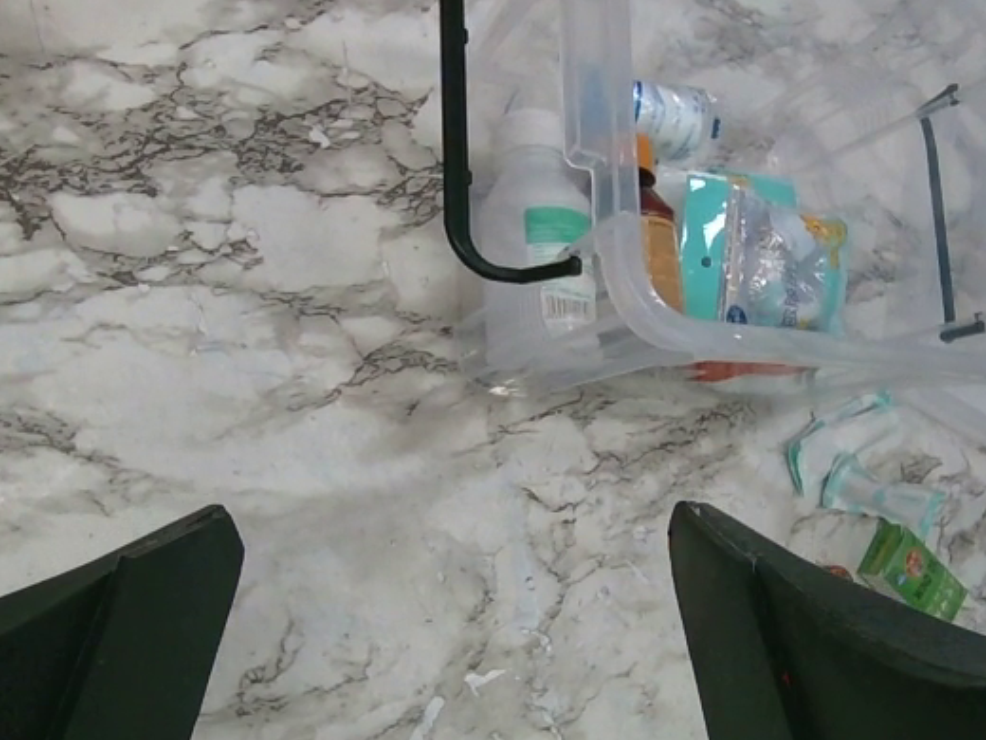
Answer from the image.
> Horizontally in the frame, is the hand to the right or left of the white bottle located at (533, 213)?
Left
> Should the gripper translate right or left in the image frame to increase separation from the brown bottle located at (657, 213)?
Left
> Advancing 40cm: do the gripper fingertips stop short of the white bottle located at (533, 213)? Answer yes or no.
No
